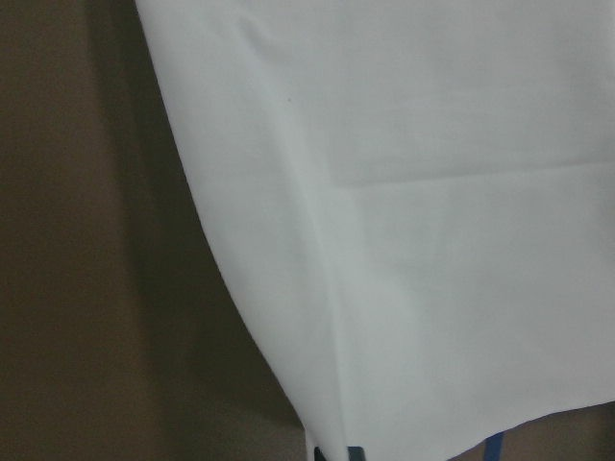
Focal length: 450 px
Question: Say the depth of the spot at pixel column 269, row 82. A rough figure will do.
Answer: Around 18 cm.

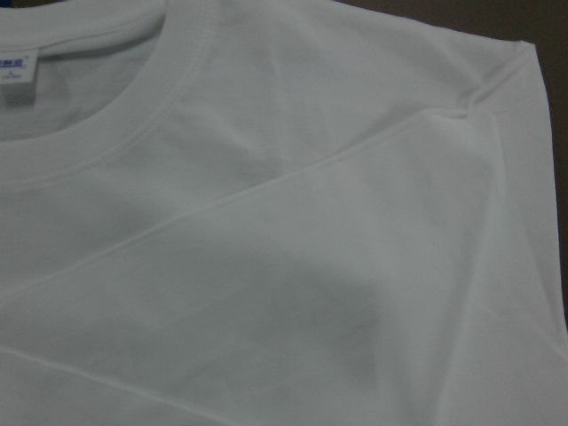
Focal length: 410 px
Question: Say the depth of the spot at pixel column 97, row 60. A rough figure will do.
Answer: Around 21 cm.

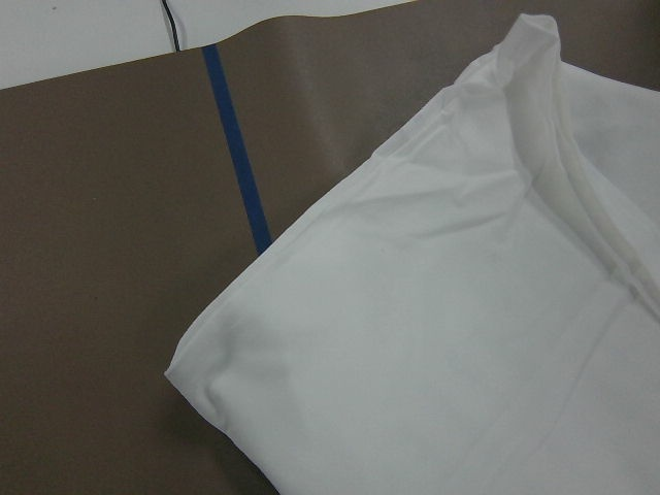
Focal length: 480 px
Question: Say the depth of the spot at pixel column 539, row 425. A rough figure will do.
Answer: Around 26 cm.

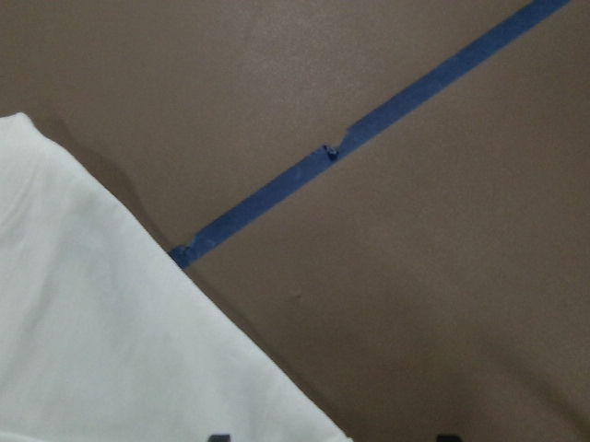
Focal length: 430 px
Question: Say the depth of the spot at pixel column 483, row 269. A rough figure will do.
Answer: Around 16 cm.

